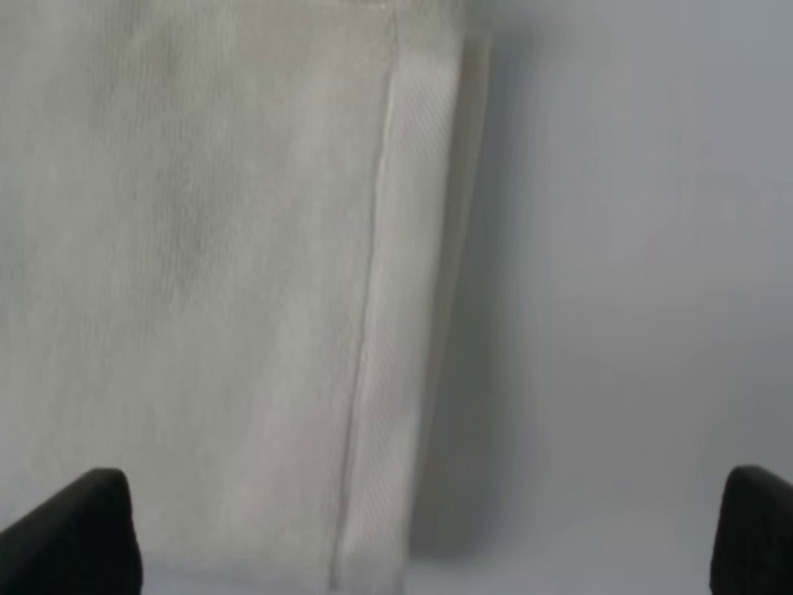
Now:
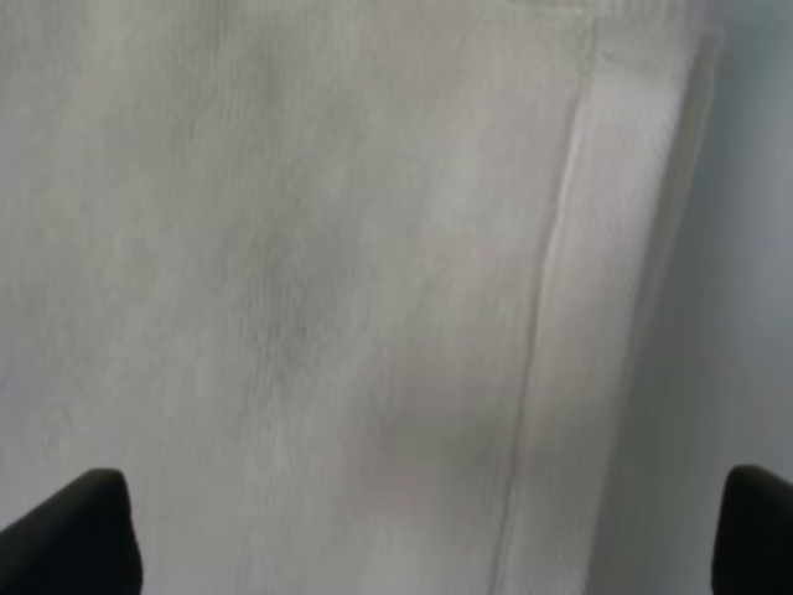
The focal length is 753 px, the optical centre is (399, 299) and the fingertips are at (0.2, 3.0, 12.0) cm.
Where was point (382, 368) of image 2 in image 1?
[261, 269]
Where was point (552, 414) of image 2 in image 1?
[389, 291]
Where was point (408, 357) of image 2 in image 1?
[281, 259]
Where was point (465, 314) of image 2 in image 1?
[322, 222]
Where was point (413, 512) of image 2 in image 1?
[286, 379]
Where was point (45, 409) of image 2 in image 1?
out of view
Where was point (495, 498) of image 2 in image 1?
[349, 360]
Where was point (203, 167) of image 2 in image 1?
[120, 118]
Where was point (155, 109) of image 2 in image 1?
[84, 76]
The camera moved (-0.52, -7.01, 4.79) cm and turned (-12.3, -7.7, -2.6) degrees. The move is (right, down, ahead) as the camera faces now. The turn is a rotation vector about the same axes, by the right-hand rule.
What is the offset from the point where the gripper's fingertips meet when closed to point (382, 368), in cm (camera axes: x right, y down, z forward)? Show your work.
In image 1: (261, 269)
Lens distortion: small
Corrected for the turn = (261, 269) rotated by (12.3, 7.7, 2.6) degrees = (366, 101)
Shift in y = 101 - 368 = -267 px
Pixels from centre = 101 - 299 = -198 px
Depth = (focal length · move down - pixels from centre · move ahead) / shift = (753 · (-7.01) - (-198) · 4.79) / (-267) = (-5278.53 - (-948.42)) / (-267) = -4330.11 / (-267) = 16.2 cm
Right of the camera = (x - centre x) · depth / focal length = (382 - 399) · 16.2 / 753 = -0.4 cm
Down from the camera = (y - centre y) · depth / focal length = (368 - 299) · 16.2 / 753 = 1.5 cm
Offset = (right, down, depth) - fingertips = (-0.4, 1.5, 16.2) - (0.2, 3.0, 12.0) = (-0.6, -1.5, 4.2) cm
Between the fingers? no
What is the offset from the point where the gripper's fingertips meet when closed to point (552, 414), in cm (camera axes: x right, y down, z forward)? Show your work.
In image 1: (389, 291)
Lens distortion: small
Corrected for the turn = (389, 291) rotated by (12.3, 7.7, 2.6) degrees = (496, 127)
Shift in y = 127 - 414 = -287 px
Pixels from centre = 127 - 299 = -172 px
Depth = (focal length · move down - pixels from centre · move ahead) / shift = (753 · (-7.01) - (-172) · 4.79) / (-287) = (-5278.53 - (-823.88)) / (-287) = -4454.65 / (-287) = 15.5 cm
Right of the camera = (x - centre x) · depth / focal length = (552 - 399) · 15.5 / 753 = 3.1 cm
Down from the camera = (y - centre y) · depth / focal length = (414 - 299) · 15.5 / 753 = 2.4 cm
Offset = (right, down, depth) - fingertips = (3.1, 2.4, 15.5) - (0.2, 3.0, 12.0) = (2.9, -0.6, 3.5) cm
Between the fingers? no
